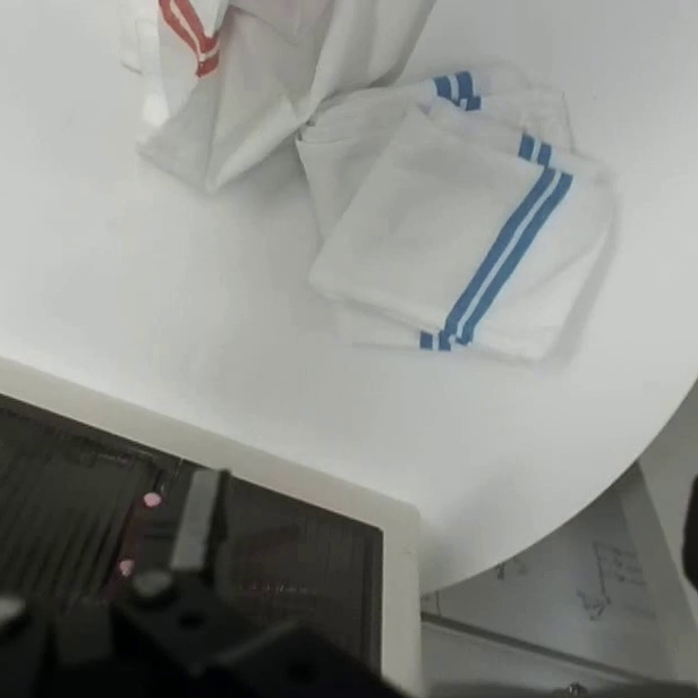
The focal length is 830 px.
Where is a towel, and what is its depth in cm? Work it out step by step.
Pixel: (466, 230)
Edges: (320, 223), (609, 223)
Size in the image = 609 - 320 = 289 px
True size ≈ 20.7 cm
Distance from the camera = focal length * true size / size in the image = 830 * 20.7 / 289 = 59.4 cm
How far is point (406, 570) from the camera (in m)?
0.722
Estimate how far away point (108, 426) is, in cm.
74.7
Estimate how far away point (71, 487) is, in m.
0.701
